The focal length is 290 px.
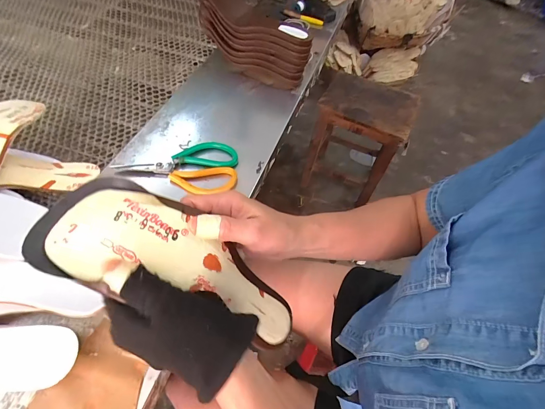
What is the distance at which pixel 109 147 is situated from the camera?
510 mm

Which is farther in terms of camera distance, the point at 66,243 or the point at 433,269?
the point at 433,269

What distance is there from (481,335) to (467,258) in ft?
0.18

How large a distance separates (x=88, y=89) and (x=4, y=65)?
19.3cm

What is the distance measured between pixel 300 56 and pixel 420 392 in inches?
21.44

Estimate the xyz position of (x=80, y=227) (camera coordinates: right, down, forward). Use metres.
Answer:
(-0.140, 0.017, 0.209)

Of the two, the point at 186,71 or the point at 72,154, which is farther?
the point at 186,71

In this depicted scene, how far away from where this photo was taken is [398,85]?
62.50 inches

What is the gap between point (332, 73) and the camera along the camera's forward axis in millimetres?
1608

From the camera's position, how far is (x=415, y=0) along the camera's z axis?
1.50 meters

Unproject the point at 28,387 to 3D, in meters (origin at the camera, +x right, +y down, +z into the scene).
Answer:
(-0.234, 0.176, 0.276)

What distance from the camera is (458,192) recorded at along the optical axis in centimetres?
30.3

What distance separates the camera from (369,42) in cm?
158.2

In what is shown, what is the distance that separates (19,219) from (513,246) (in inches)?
20.57

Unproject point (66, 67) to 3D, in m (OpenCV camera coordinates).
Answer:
(-0.450, -0.299, 0.628)

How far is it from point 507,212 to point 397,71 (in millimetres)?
1611

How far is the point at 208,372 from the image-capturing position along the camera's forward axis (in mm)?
188

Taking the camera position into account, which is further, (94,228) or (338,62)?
(338,62)

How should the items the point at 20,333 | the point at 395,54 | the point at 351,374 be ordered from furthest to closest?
the point at 395,54 → the point at 351,374 → the point at 20,333

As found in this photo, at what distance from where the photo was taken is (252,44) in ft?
1.87

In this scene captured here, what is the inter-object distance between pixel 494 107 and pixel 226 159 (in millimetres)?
1864

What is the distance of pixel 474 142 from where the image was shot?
156.9cm

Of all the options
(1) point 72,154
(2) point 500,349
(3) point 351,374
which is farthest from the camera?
(1) point 72,154
